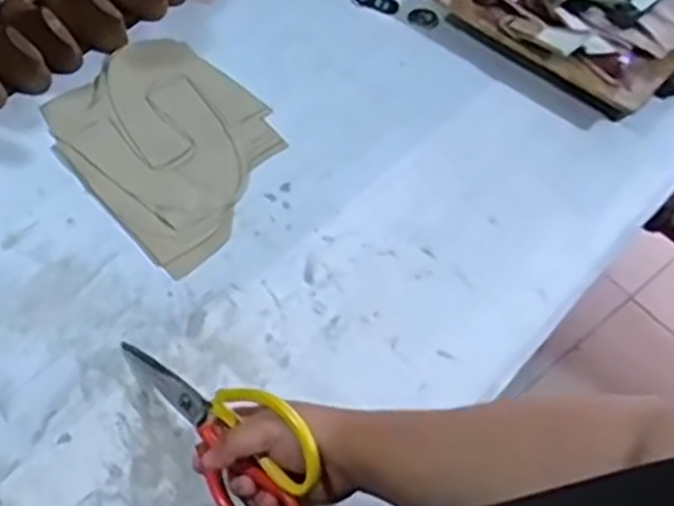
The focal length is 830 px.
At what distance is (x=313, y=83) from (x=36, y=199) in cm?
35.3

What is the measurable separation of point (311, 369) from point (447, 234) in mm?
216

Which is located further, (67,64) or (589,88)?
(589,88)

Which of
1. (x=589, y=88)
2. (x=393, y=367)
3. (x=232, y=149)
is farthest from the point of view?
(x=589, y=88)

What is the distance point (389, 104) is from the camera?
97.6cm

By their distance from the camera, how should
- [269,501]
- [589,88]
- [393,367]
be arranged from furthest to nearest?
[589,88] → [393,367] → [269,501]

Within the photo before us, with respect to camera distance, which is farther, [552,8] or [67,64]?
[552,8]

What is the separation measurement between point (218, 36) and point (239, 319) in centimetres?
38.6

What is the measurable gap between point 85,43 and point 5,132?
0.15 meters

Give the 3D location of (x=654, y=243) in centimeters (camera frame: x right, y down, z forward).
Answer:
(57.7, -2.9, 172.9)

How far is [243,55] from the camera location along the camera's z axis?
98.2 centimetres

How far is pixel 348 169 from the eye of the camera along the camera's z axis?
0.92m

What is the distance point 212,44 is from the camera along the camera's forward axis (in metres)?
0.98

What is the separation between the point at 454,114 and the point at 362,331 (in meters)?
0.32

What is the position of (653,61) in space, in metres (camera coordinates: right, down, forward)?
(0.360, -0.228, 1.048)

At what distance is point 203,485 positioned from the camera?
69.6cm

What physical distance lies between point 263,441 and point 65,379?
195mm

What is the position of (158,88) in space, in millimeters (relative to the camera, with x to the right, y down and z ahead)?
(-201, -185, 909)

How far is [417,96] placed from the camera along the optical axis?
0.99 metres

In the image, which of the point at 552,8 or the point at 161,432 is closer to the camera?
the point at 161,432

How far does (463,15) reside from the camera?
1.03 m

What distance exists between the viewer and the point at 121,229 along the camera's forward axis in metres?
0.81

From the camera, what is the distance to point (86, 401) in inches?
28.15
